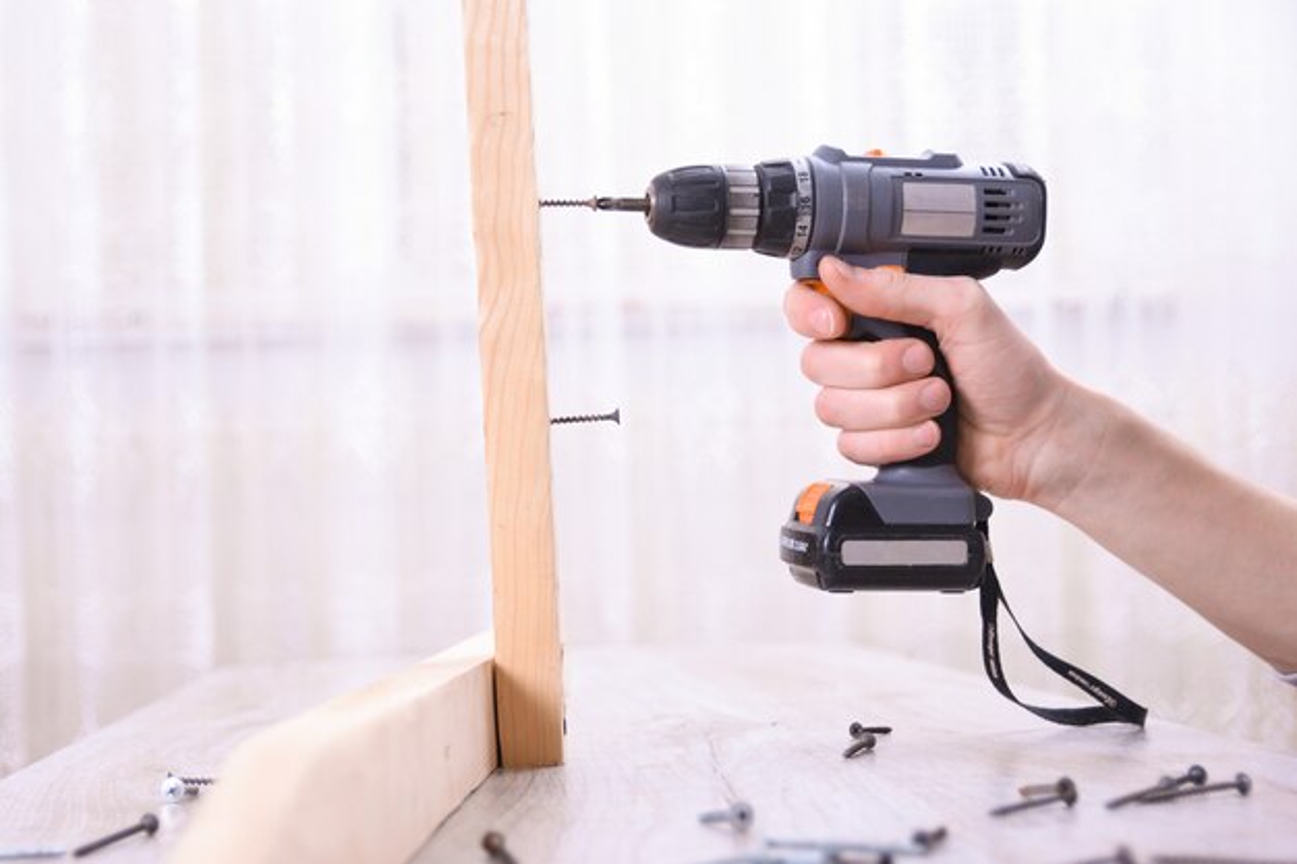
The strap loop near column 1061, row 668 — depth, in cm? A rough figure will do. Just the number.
87
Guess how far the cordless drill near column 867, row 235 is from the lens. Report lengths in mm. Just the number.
853
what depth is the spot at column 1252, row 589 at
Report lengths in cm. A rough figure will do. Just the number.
86
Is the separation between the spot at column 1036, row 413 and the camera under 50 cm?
No.
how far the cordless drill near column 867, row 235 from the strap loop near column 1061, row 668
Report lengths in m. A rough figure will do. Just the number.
0.22
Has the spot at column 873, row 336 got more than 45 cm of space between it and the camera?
Yes.
